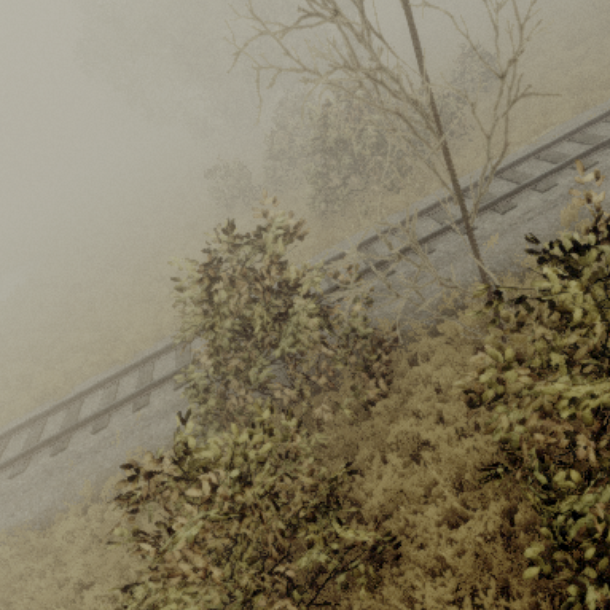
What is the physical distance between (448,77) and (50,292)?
2256 centimetres

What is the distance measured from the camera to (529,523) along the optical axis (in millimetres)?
5393

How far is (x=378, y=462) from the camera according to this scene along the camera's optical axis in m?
7.25

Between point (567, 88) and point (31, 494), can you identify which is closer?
point (31, 494)

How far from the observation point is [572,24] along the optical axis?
24.8 m

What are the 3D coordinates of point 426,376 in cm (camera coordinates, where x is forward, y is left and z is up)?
(867, -216, -128)

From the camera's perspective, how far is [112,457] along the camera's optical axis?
10693 millimetres

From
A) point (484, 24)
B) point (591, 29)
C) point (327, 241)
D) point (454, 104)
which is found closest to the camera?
point (327, 241)

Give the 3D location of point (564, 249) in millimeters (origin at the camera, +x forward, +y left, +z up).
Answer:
(4120, -2198, 467)

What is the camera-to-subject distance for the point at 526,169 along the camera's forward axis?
12697 mm

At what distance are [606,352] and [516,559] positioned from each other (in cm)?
243

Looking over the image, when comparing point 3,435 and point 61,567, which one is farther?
point 3,435

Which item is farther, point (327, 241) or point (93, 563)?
point (327, 241)

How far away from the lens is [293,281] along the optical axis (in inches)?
343

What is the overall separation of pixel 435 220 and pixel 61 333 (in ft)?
50.3

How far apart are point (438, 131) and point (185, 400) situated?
7.43 meters

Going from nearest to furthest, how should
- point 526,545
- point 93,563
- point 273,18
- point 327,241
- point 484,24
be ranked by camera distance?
point 526,545, point 93,563, point 327,241, point 273,18, point 484,24

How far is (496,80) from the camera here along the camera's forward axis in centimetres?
2180

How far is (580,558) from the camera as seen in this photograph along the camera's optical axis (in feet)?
12.5
